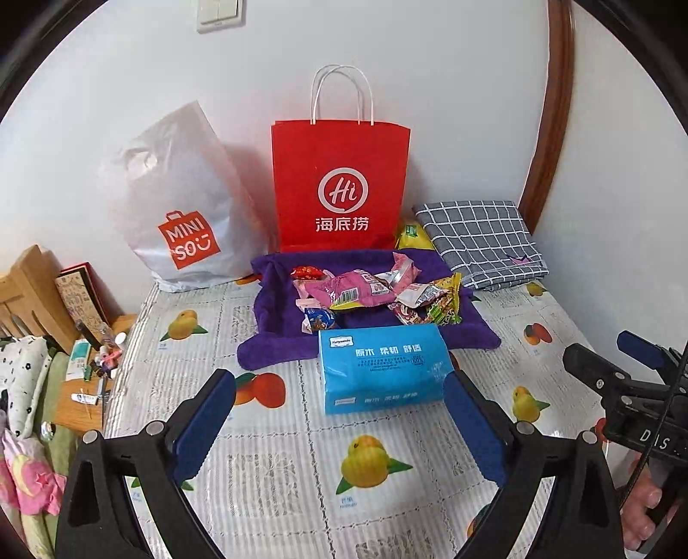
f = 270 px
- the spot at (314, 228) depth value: 46.1 cm.
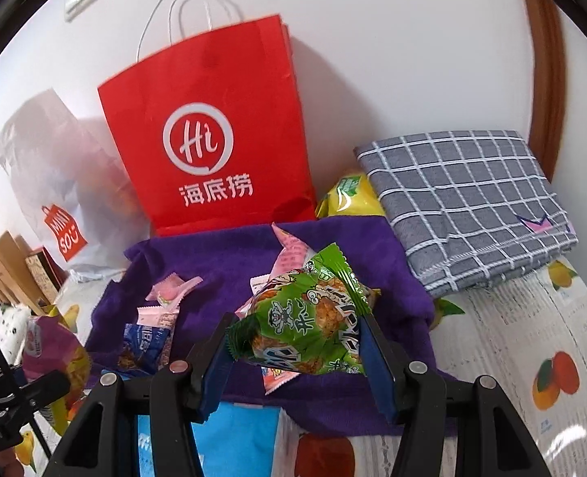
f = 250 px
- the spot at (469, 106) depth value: 29.1 cm.
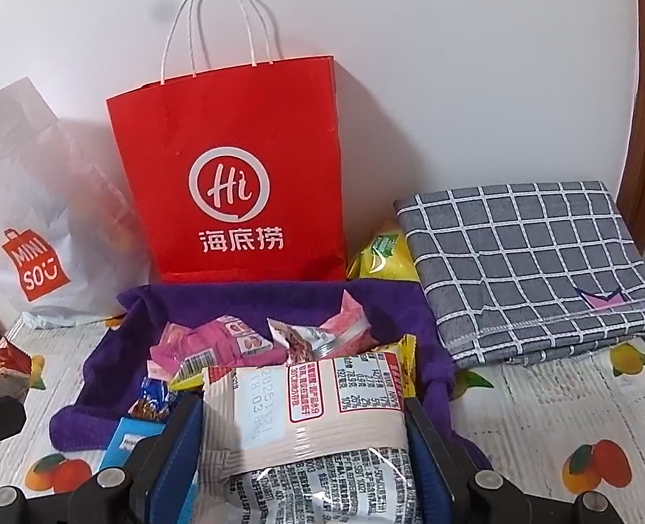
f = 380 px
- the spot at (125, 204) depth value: 44.6 cm.
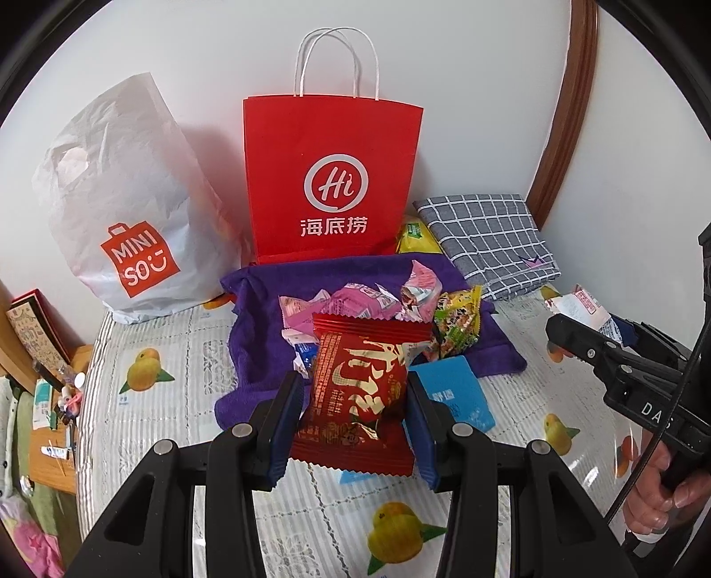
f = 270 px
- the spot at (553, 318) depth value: 13.3 cm.
